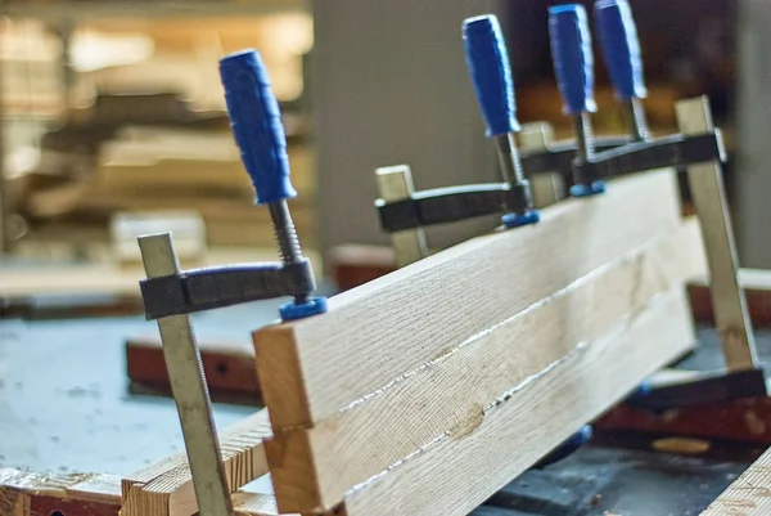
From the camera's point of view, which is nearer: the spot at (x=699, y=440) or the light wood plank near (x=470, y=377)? The light wood plank near (x=470, y=377) is closer.
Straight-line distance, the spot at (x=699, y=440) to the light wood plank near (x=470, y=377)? The distance is about 0.40 meters.
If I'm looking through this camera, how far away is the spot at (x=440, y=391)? About 1.29 meters from the camera.
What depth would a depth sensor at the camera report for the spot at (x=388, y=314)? Estimated at 1.23 meters.
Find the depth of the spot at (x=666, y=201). It's roughly 1.80 meters from the lens.
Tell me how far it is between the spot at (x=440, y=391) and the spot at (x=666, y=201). Looks like 0.61 meters.
